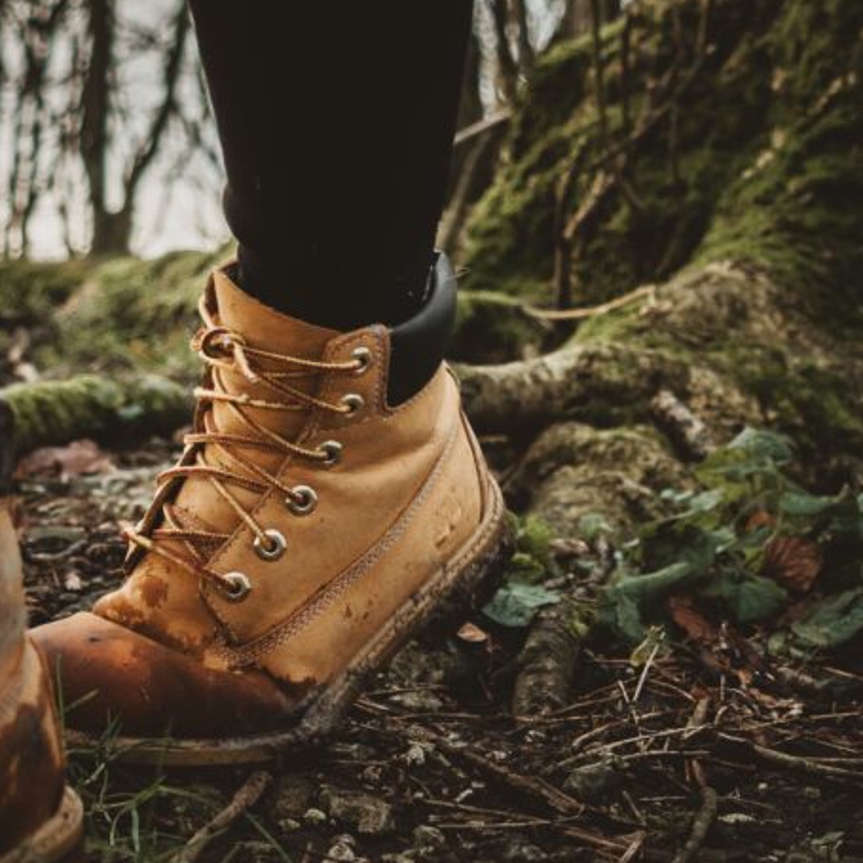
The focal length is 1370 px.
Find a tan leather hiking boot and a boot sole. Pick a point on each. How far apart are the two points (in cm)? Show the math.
Tan leather hiking boot: pixel (285, 537), depth ≈ 61.8 cm
Boot sole: pixel (359, 672), depth ≈ 63.8 cm
Gap across the image ≈ 7.3 cm
Depth gap = 63.8 - 61.8 = 2.0 cm
Straight-line distance = sqrt(gap across the image^2 + depth gap^2) = sqrt(7.3^2 + 2.0^2) = 7.6 cm
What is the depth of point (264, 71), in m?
0.579
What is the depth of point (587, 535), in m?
0.900
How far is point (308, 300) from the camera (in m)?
0.619
